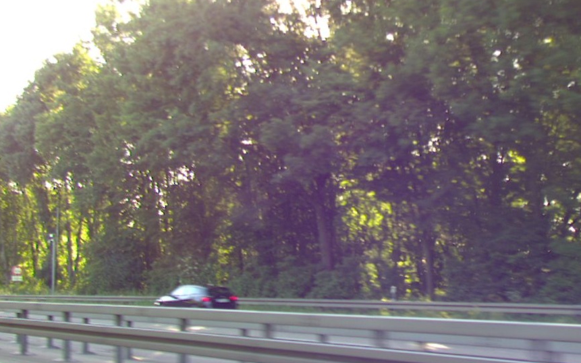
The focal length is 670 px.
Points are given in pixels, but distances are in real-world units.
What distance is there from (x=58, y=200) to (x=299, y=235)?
32.8m

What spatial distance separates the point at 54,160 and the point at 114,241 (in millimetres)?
7954

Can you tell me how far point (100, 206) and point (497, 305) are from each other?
2928 cm

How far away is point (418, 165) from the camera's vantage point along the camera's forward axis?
103 feet

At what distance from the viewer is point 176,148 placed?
1285 inches

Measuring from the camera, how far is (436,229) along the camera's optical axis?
27820mm

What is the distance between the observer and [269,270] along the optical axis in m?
38.5

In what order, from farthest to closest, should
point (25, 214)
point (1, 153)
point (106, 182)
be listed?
point (25, 214) > point (1, 153) > point (106, 182)

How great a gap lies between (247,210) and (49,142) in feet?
63.6

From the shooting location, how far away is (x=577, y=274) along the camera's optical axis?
23.5 meters

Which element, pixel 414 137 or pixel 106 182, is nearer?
pixel 414 137

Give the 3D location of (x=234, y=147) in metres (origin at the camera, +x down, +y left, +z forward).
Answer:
(-1.66, 2.84, 36.33)

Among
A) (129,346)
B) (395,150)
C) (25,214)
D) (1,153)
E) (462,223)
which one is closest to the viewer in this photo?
(129,346)

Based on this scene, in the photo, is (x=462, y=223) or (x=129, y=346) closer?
(x=129, y=346)

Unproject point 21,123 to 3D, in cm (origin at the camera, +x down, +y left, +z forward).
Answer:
(-425, 2134, 5852)

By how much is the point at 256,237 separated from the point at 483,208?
542 inches

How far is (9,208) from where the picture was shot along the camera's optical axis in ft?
254

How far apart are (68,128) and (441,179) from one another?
32750 mm

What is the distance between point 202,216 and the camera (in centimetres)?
4211

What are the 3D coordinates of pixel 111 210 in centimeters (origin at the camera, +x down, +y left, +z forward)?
(227, 1310, 5226)

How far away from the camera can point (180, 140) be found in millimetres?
32591

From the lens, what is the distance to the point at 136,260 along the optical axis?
156 ft

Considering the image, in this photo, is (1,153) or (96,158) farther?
(1,153)
